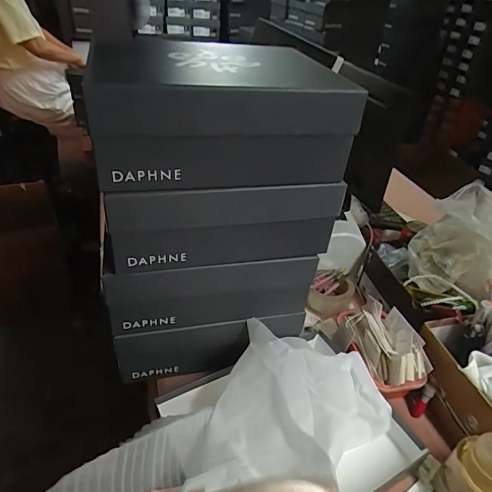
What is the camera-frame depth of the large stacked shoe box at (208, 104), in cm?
52.1
